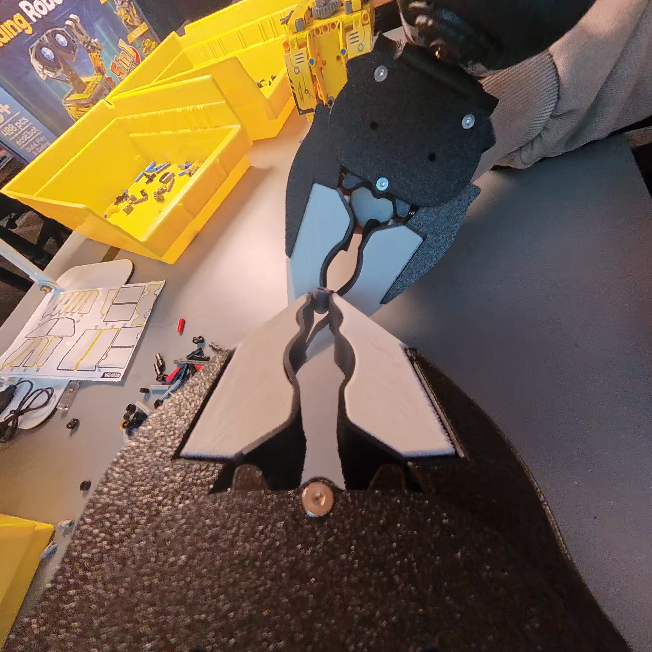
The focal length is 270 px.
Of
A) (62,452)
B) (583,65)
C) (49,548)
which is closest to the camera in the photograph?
(583,65)

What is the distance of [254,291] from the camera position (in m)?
0.279

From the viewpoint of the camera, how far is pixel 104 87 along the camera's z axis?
1.517 feet

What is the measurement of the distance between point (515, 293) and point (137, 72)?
0.666 meters

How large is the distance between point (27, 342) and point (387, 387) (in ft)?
1.519

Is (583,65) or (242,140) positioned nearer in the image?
(583,65)

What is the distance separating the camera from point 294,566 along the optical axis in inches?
1.72

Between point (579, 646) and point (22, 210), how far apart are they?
2.940 m

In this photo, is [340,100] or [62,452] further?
[62,452]

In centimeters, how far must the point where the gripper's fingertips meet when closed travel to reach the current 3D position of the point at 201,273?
22.8

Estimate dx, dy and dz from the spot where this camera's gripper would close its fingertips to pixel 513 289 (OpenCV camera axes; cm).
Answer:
(13.3, -1.2, 4.2)

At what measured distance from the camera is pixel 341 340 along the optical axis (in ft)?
0.351

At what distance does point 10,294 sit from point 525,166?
315.4cm

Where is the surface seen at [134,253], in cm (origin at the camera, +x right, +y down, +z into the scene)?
(-27.4, -10.3, 39.1)

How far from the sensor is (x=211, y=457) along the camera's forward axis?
0.063 m

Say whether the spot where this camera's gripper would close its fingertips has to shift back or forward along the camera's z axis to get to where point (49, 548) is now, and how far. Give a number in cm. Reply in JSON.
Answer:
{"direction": "forward", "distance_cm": 6.1}

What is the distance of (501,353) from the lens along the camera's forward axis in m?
0.178

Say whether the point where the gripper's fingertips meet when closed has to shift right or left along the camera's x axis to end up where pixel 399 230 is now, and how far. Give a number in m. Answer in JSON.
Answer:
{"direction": "right", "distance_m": 0.038}

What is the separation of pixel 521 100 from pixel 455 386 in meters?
0.205

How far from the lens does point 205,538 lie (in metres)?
0.047

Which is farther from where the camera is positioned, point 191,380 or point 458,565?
point 191,380

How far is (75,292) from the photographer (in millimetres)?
373

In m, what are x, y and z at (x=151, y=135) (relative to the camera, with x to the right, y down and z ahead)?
(-0.284, -0.310, 0.445)

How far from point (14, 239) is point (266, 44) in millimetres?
1822

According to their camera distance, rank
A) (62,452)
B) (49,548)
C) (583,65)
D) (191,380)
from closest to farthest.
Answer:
(191,380) → (583,65) → (49,548) → (62,452)

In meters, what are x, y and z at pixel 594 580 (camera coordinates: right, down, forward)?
(0.121, 0.114, 0.123)

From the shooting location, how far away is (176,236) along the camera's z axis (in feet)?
1.048
